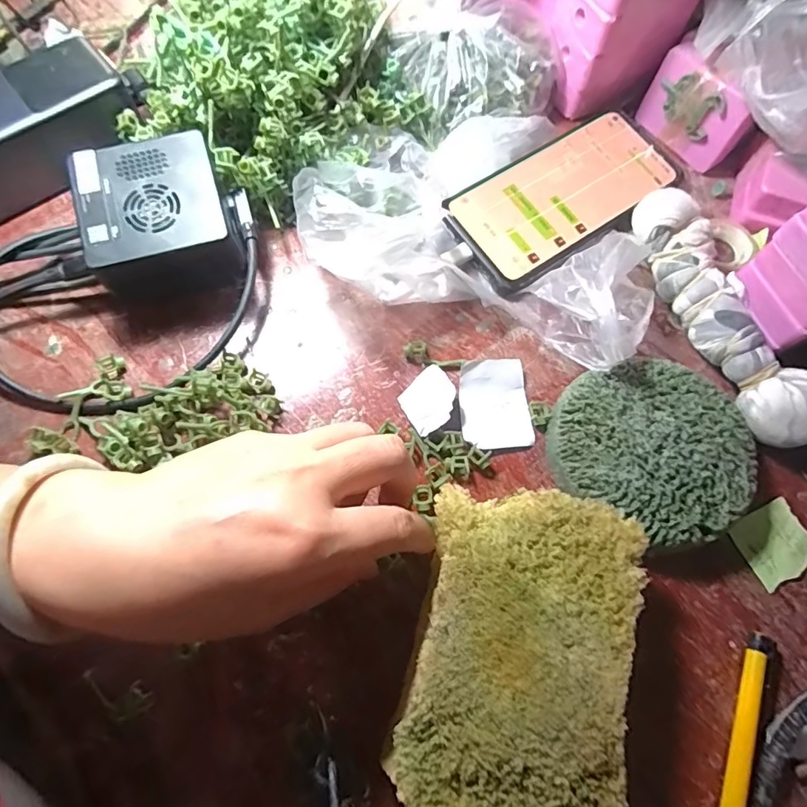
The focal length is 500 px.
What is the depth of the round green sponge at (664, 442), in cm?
26.8
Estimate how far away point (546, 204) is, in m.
0.33
